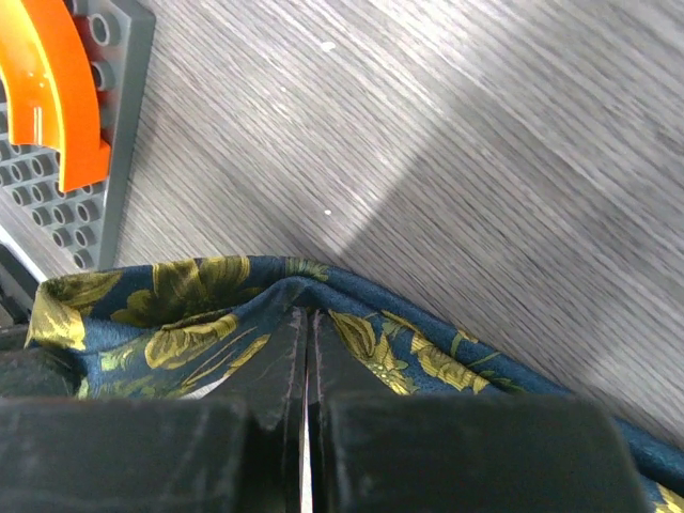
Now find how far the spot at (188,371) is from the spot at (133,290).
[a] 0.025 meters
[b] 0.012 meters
a

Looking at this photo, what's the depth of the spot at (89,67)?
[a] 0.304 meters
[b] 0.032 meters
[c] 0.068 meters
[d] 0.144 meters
d

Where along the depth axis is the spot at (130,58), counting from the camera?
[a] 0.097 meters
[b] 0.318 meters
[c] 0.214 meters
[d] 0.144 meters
d

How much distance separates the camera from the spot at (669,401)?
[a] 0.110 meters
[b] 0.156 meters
a

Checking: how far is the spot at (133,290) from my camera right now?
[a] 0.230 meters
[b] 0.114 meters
b

